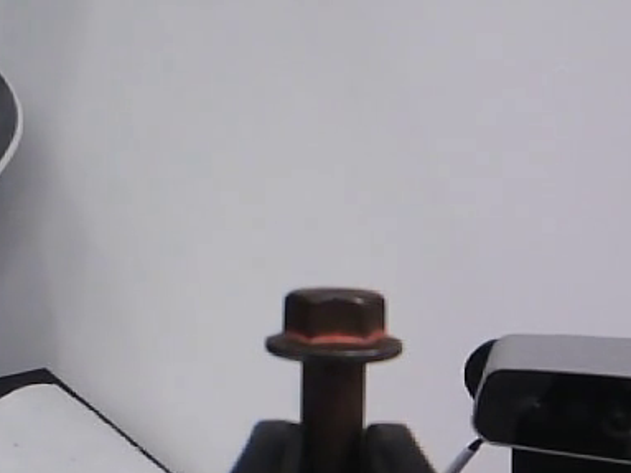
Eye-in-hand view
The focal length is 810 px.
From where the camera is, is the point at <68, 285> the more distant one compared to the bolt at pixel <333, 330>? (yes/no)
yes
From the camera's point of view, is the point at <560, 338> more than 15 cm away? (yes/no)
yes
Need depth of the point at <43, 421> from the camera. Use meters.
roughly 0.782 m
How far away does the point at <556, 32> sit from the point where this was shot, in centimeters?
roughly 66.3 cm
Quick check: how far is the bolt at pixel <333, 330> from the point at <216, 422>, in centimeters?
roughly 72.8 cm
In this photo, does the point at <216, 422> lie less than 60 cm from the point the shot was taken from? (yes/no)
no
